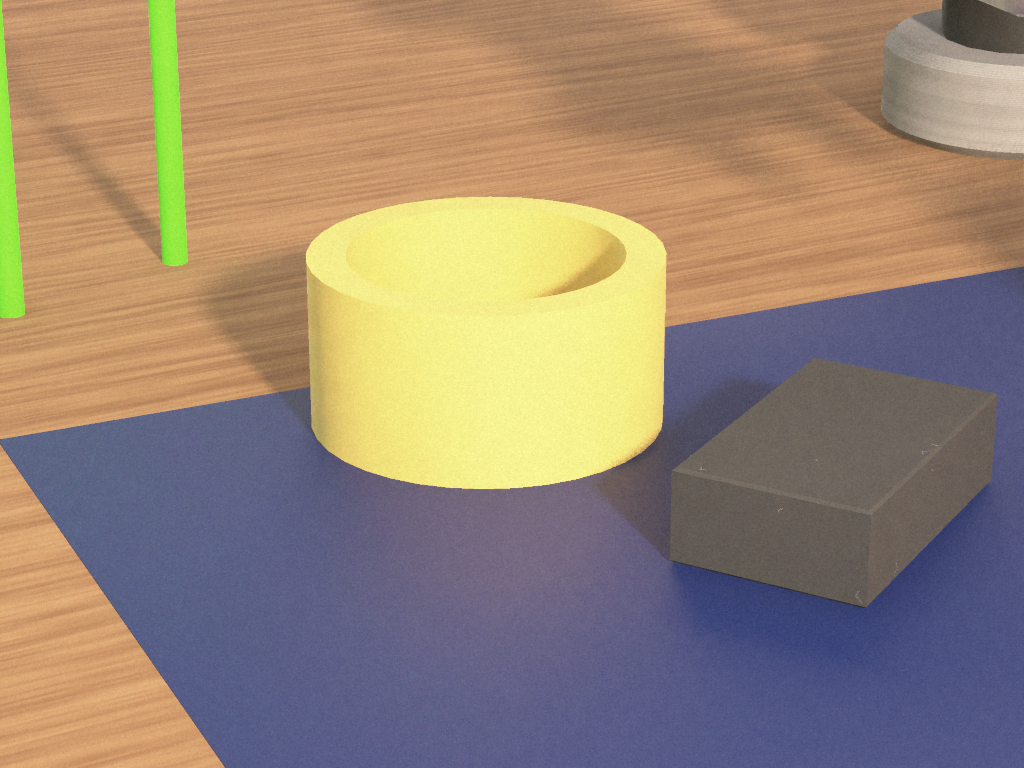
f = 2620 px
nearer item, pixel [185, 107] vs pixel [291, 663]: pixel [291, 663]
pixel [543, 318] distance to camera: 666 millimetres
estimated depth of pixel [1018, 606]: 619 millimetres
